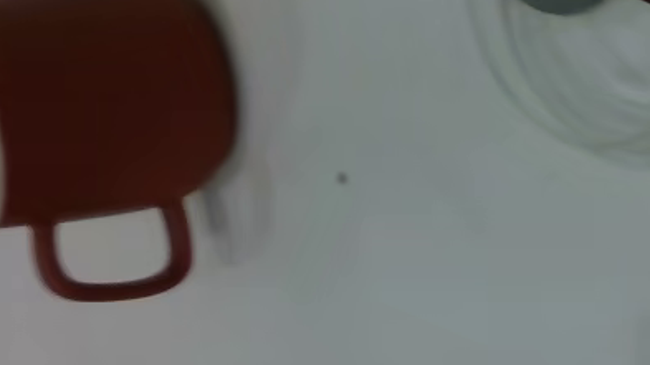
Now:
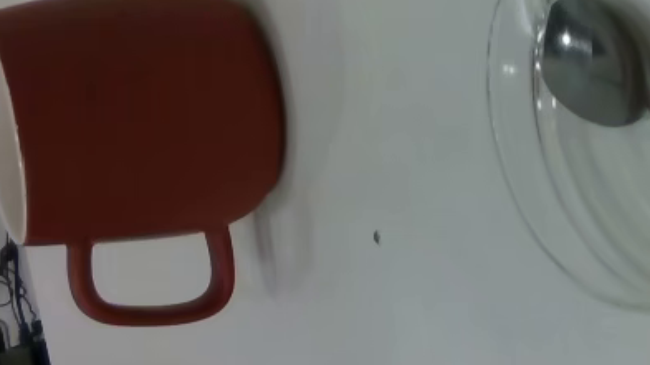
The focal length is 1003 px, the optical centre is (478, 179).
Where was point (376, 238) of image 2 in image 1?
[340, 178]
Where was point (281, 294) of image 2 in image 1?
[237, 263]
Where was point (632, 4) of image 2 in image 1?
out of view
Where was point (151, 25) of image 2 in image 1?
[105, 4]
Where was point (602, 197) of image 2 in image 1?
[568, 81]
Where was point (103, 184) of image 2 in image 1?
[73, 151]
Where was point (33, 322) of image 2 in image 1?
out of view
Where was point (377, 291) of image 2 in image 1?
[345, 230]
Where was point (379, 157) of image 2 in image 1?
[341, 101]
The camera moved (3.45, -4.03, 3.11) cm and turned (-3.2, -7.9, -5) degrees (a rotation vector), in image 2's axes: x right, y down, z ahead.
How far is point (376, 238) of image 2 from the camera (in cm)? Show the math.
Match in image 1: (340, 178)
Lens distortion: small
Without the rotation = (340, 178) rotated by (3.2, 7.9, 5) degrees = (482, 116)
Disparity in y = 116 - 238 = -122 px
Pixels from centre = 116 - 179 = -63 px
Depth = (focal length × move down - pixels from centre × move ahead) / disparity = (1003 × (-4.03) - (-63) × 3.11) / (-122) = (-4042.09 - (-195.93)) / (-122) = -3846.16 / (-122) = 31.5 cm
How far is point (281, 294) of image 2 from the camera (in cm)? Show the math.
Match in image 1: (237, 263)
Lens distortion: small
Without the rotation = (237, 263) rotated by (3.2, 7.9, 5) degrees = (376, 191)
Disparity in y = 191 - 294 = -103 px
Pixels from centre = 191 - 179 = 12 px
Depth = (focal length × move down - pixels from centre × move ahead) / disparity = (1003 × (-4.03) - 12 × 3.11) / (-103) = (-4042.09 - 37.32) / (-103) = -4079.41 / (-103) = 39.6 cm
